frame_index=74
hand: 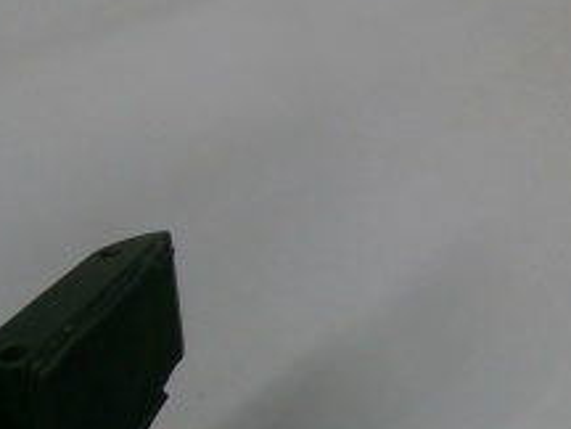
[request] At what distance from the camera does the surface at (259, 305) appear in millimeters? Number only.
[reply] 156
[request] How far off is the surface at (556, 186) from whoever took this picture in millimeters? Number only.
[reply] 180
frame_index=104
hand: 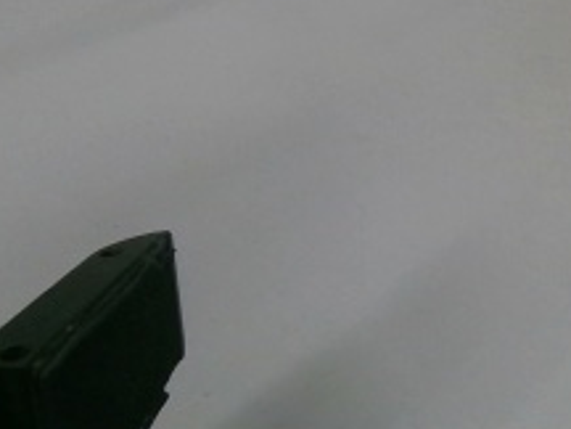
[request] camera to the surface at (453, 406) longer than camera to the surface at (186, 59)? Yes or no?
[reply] No.
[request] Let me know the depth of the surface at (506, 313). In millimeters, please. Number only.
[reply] 155
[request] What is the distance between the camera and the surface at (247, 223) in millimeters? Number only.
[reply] 174
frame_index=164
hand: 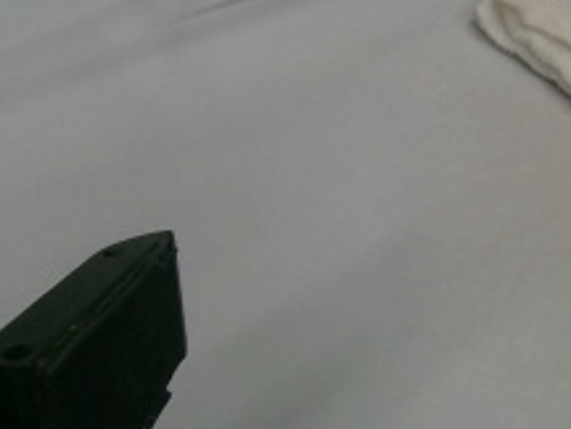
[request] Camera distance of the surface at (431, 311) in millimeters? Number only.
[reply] 169
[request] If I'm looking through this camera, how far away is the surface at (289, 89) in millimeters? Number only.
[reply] 217
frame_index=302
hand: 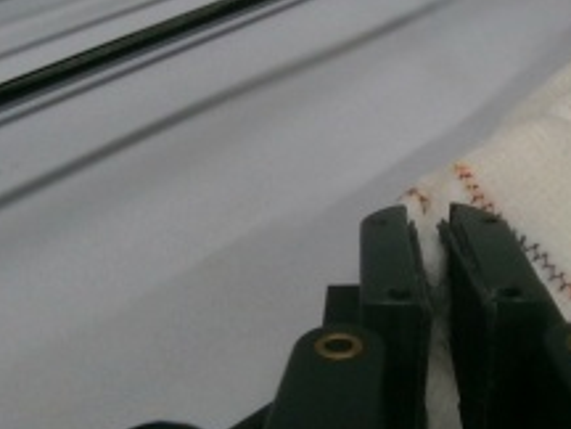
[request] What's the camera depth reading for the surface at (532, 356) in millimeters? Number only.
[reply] 68
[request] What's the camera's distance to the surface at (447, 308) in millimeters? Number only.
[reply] 89
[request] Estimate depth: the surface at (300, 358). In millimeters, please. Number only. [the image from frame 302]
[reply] 67
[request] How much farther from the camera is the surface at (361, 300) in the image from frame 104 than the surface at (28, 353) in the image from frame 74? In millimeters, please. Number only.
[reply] 93
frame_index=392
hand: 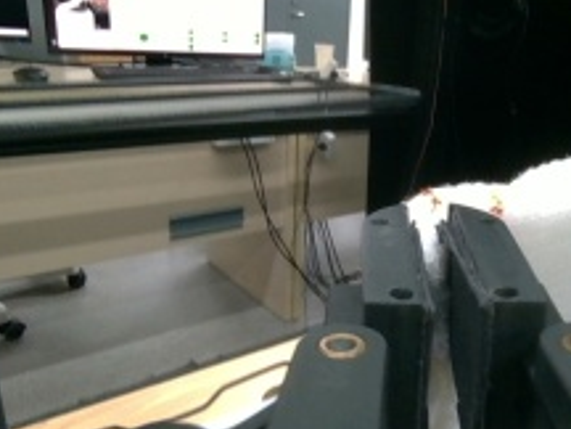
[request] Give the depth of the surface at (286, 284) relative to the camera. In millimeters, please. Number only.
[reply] 1780
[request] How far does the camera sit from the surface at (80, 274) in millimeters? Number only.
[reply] 2034
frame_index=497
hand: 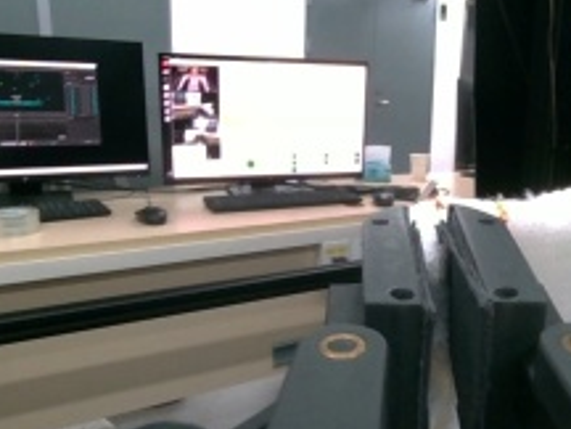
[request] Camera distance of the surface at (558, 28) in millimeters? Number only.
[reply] 1204
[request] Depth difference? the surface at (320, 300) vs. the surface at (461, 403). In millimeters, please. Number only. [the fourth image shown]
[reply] 42
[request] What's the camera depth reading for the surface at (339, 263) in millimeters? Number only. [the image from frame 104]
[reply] 166
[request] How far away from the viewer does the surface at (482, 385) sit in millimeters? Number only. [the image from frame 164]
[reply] 157
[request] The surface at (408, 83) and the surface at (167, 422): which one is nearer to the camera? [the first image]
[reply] surface at (167, 422)
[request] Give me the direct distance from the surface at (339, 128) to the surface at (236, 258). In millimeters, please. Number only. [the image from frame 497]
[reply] 604
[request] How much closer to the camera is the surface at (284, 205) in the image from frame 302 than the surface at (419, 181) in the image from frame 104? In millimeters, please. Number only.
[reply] 50
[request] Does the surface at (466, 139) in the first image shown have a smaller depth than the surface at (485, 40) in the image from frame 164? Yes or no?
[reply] Yes.
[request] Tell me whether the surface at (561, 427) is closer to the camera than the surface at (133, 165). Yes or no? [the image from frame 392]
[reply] Yes.
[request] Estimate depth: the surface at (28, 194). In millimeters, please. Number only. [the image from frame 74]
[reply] 179
